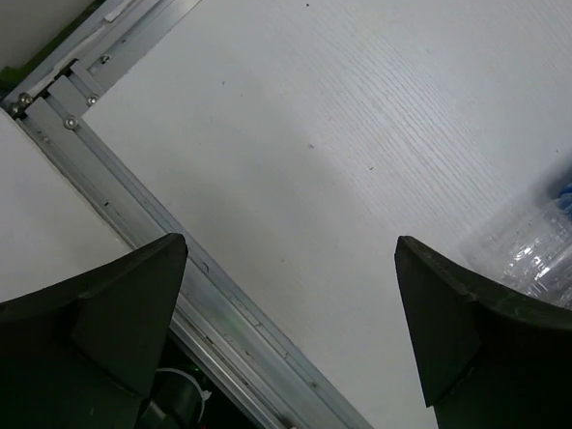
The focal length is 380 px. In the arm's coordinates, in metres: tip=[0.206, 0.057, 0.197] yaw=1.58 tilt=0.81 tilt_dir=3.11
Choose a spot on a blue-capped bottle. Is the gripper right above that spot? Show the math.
Blue-capped bottle: at (558, 259)
Spot straight below the gripper: (288, 204)
Error right in the picture: about 0.245 m
Error up in the picture: about -0.050 m
Picture right, in the arm's axes = (cos(yaw), sin(yaw)) = (cos(1.58), sin(1.58)) = (-0.009, 1.000)
Picture up, in the arm's axes = (-sin(yaw), cos(yaw)) = (-1.000, -0.009)
Move = error right * picture right + error up * picture up = 0.245 * (-0.009, 1.000) + (-0.050) * (-1.000, -0.009) = (0.048, 0.245) m
New position = tip + move = (0.206, 0.057) + (0.048, 0.245) = (0.254, 0.302) m
Distance to move = sqrt(0.048^2 + 0.245^2) = 0.250 m
Lined up (within 0.02 m)? 0.250 >= 0.02, so no
